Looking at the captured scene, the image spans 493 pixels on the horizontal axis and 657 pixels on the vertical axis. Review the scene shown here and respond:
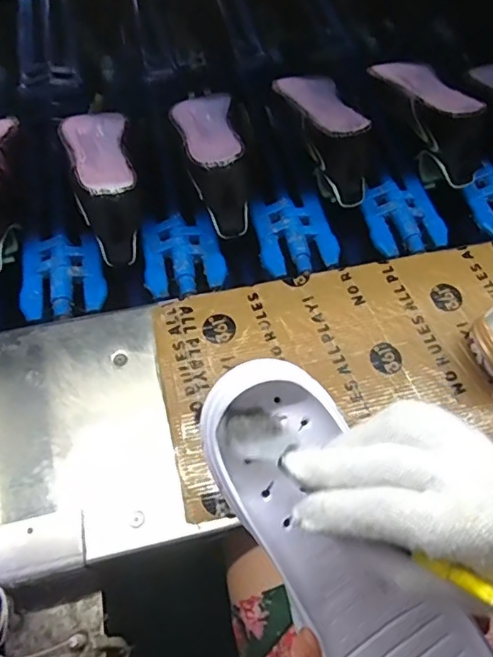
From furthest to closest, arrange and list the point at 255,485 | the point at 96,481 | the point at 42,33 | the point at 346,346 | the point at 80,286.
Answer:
the point at 42,33 → the point at 80,286 → the point at 346,346 → the point at 96,481 → the point at 255,485

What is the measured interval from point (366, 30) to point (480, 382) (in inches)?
26.35

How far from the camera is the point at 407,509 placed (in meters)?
0.247

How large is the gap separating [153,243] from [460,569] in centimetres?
51.2

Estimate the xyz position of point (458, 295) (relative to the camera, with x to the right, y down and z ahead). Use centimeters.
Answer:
(22.8, -3.5, 57.6)

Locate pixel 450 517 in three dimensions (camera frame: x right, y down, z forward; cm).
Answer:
(9.0, 8.3, 24.1)

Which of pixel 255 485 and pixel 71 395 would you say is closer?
pixel 255 485

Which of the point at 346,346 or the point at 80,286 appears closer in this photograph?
the point at 346,346

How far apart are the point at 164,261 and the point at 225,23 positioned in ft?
1.427

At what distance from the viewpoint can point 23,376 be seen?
0.544 metres

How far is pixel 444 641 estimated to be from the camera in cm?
34.4

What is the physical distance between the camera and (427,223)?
67.0 cm

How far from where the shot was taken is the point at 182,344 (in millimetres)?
551

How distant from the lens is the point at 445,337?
0.552 m

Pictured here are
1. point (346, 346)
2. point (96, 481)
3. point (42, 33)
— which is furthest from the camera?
point (42, 33)

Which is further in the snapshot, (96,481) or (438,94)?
(438,94)

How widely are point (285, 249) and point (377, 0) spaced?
1.676 ft

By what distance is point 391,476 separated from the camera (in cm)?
25.9

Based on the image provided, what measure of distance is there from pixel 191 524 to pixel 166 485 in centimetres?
4.2

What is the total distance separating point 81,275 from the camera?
645 millimetres

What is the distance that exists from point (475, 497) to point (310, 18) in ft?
2.694

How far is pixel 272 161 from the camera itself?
71.6 cm

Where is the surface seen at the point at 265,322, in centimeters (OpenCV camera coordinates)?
(2.0, -0.7, 56.4)
